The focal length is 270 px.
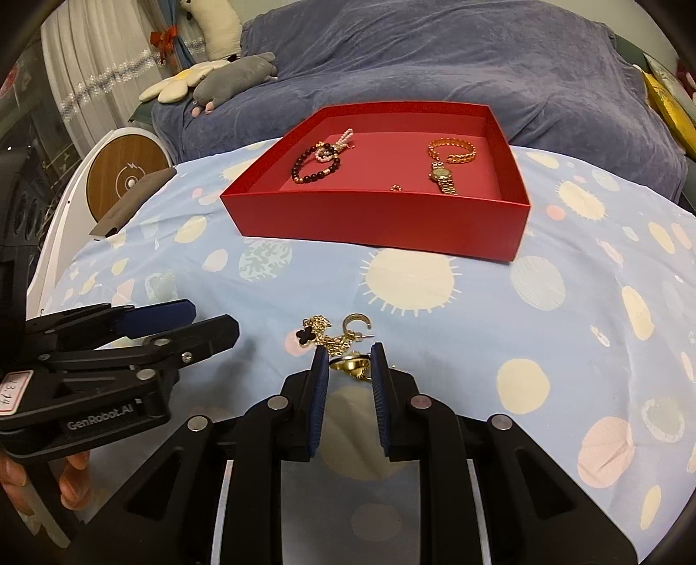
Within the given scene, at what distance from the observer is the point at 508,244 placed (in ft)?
0.51

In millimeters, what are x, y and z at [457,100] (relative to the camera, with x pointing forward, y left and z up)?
(566, -299, 499)

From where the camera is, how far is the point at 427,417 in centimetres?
7.0

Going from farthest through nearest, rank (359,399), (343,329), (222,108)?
(222,108) > (343,329) > (359,399)

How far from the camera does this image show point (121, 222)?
35.7cm

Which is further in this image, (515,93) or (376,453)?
(515,93)

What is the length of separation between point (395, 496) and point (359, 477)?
0.02 meters

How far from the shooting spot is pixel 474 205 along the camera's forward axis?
0.472ft

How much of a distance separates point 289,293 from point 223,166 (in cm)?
31.6

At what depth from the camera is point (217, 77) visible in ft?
2.70

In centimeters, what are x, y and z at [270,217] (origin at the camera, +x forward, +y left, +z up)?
(21.1, 6.4, 5.4)

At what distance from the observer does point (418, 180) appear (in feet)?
0.82

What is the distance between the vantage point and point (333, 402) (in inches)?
5.35

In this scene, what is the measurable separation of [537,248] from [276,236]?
0.22m

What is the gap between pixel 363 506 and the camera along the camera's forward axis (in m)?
0.10

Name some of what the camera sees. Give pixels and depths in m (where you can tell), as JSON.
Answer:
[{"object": "gold hoop earring", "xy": [357, 324]}, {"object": "gold chain bracelet", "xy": [453, 150]}, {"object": "gold watch", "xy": [442, 176], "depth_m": 0.236}, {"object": "black clover", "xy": [306, 335], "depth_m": 0.166}, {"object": "dark beaded bracelet", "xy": [316, 165]}, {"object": "red box", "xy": [379, 222], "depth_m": 0.182}]

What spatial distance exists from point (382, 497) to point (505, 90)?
2.910 ft

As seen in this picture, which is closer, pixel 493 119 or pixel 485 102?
pixel 493 119
